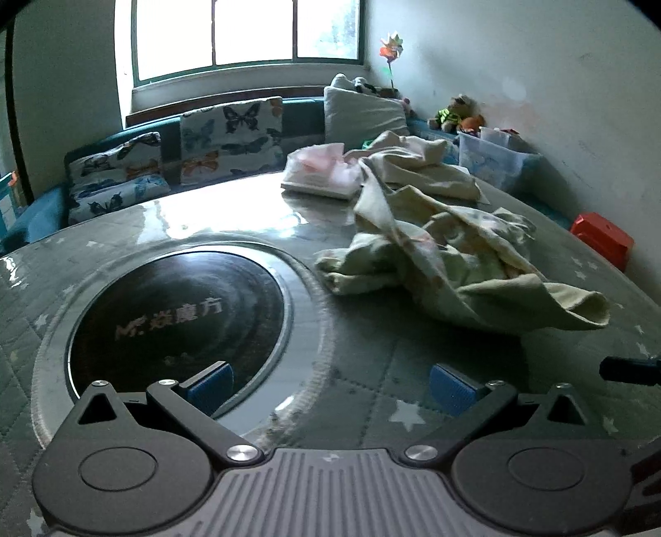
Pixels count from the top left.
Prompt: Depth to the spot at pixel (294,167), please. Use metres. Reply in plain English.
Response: The range from the camera to the spot at pixel (294,167) is 0.457 metres.

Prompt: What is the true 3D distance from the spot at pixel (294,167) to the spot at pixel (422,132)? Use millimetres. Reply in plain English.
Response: The vector from the spot at pixel (294,167) to the spot at pixel (422,132) has a length of 1654 millimetres.

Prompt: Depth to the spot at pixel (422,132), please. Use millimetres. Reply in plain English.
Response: Along the camera's viewing axis, the spot at pixel (422,132) is 1741 millimetres out.

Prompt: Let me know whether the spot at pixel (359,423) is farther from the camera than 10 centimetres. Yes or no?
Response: yes

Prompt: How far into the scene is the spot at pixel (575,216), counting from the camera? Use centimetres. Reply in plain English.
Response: Looking through the camera, the spot at pixel (575,216) is about 117.5 centimetres away.

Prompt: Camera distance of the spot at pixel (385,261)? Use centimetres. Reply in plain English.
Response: Seen from the camera, the spot at pixel (385,261) lies at a depth of 25.7 centimetres.

